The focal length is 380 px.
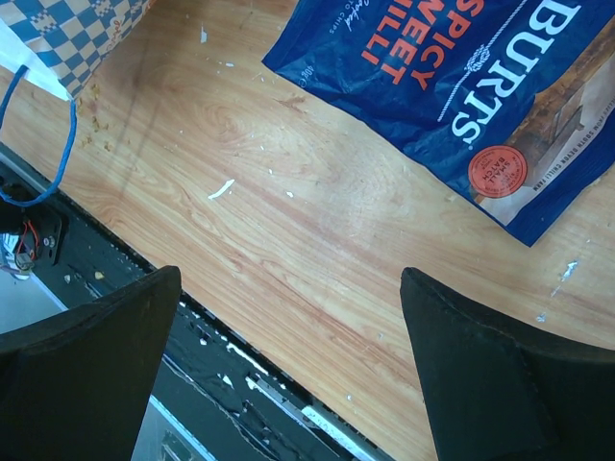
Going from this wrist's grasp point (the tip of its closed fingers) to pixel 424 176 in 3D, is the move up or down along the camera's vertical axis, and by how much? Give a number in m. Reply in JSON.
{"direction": "up", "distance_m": 0.054}

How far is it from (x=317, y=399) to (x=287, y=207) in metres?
0.157

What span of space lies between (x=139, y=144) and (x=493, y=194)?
331 mm

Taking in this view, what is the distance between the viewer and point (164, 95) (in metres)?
0.358

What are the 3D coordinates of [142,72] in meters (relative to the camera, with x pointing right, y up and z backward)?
(-0.162, 0.156, -0.371)

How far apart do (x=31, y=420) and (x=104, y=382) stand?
25 mm

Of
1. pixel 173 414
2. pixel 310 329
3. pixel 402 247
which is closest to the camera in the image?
pixel 402 247

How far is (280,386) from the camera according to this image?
0.319 metres

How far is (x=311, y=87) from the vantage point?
233 mm

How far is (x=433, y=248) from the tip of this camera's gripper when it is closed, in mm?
134

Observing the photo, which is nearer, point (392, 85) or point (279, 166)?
point (392, 85)

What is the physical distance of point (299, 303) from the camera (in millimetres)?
302

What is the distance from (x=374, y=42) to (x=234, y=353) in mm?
276

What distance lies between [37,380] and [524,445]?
0.308ft

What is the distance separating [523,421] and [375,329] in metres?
0.208

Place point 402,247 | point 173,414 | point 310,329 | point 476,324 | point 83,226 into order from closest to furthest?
point 476,324
point 402,247
point 310,329
point 173,414
point 83,226

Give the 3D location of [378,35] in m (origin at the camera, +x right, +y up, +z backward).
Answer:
(0.042, 0.110, -0.211)

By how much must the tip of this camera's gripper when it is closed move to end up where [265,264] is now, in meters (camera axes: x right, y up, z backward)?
(-0.026, -0.011, -0.166)

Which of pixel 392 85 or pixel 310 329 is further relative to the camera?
pixel 310 329

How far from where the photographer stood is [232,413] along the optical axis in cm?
34.5

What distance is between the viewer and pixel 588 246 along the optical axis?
0.674ft

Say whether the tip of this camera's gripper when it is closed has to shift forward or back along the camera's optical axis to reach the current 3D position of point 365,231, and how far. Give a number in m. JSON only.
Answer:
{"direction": "forward", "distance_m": 0.120}

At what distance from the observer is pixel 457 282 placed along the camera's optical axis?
24.1cm

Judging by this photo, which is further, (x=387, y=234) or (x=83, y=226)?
(x=83, y=226)

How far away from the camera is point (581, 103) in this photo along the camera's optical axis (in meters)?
0.183

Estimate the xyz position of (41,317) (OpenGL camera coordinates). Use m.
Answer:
(-0.360, -0.122, -0.507)

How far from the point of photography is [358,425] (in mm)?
285
